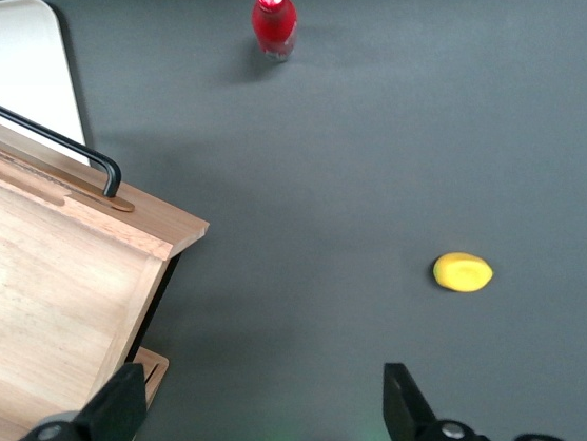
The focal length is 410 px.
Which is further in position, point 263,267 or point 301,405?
point 301,405

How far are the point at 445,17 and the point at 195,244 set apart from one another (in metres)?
0.490

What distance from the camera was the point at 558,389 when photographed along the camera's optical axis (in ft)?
2.224

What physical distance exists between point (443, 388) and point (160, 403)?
47.6cm

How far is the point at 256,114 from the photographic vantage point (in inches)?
23.50

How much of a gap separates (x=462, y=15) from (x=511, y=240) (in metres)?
0.340

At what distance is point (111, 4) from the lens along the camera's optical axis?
1.868 feet

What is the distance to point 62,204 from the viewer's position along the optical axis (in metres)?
0.317

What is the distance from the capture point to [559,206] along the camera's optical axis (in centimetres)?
62.7

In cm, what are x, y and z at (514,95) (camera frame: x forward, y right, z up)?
(60.0, 32.3, 18.2)

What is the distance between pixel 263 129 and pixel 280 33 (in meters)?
0.158

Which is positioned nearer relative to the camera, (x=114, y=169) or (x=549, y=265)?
(x=114, y=169)

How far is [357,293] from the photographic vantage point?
0.644 m

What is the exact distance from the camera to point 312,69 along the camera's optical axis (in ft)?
1.931

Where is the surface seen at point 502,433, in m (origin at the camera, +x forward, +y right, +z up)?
(0.690, 0.359, -0.366)

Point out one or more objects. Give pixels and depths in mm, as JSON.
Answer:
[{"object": "drawer", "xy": [39, 295], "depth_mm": 423}]

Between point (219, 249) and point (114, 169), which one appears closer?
point (114, 169)

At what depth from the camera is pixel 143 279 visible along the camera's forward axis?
35.5 cm
